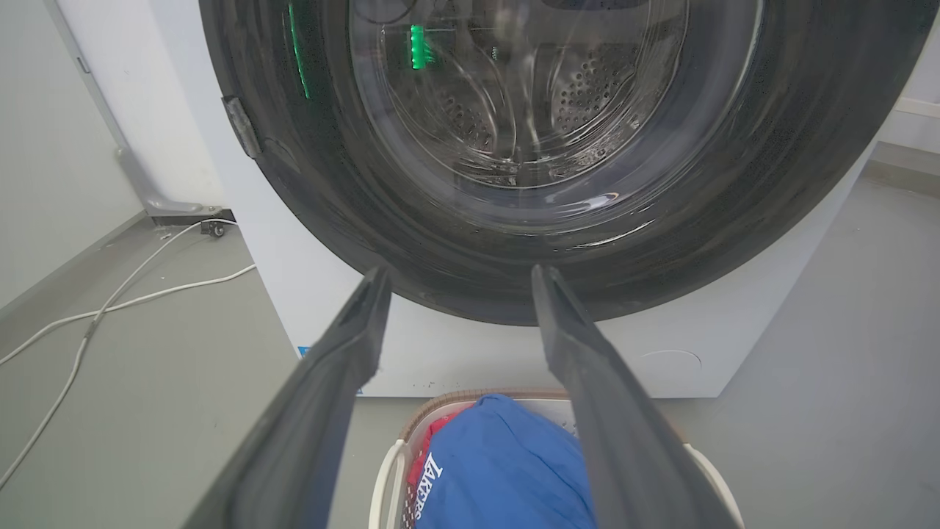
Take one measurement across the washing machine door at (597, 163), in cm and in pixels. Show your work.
True size ≈ 46.7 cm
Opposite edges: (257, 163), (852, 163)
Size in the image = 852 − 257 = 595 px
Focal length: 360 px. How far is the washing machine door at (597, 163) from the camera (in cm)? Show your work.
Depth = focal length × true size ÷ size in the image = 360 × 46.7 ÷ 595 = 28.3 cm
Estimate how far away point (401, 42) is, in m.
0.295
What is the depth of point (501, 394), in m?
0.405
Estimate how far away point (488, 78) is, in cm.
31.9
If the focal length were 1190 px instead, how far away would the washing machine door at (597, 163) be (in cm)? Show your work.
Depth = focal length × true size ÷ size in the image = 1190 × 46.7 ÷ 595 = 93.4 cm
